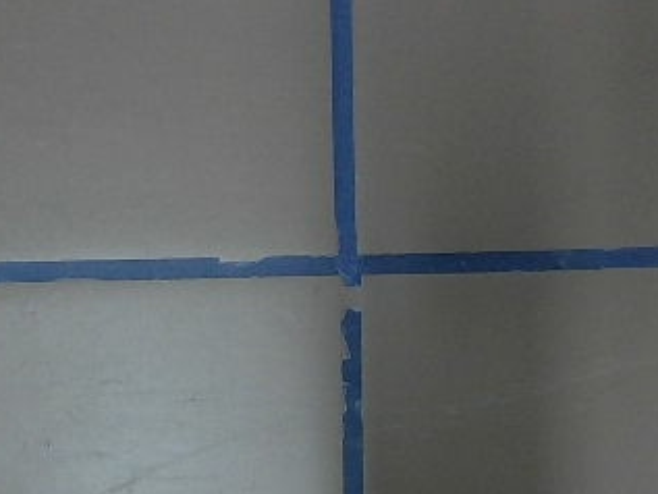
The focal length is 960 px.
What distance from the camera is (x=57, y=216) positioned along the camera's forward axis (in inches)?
18.35

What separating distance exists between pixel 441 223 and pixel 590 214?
7.2 centimetres

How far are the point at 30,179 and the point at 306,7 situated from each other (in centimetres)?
15.5

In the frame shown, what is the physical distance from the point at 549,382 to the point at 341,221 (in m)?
0.130

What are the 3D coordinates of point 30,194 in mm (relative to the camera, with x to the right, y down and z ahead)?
(-144, -25, 466)

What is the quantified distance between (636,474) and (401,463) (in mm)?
118

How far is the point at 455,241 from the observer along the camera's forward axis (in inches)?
18.49

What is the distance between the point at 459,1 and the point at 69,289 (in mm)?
232

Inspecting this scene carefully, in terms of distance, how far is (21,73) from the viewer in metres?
0.464

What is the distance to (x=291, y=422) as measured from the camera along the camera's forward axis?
0.471 meters

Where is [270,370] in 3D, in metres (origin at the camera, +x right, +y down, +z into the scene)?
(-0.029, 0.061, 0.470)

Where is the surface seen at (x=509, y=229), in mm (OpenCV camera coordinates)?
(87, -8, 470)

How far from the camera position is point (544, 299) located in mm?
471

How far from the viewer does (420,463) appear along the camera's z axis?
0.473 metres

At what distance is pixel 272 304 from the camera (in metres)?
0.469

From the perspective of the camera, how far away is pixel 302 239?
0.468 m

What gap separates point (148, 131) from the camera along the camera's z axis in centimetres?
46.6

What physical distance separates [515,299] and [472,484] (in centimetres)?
9.5
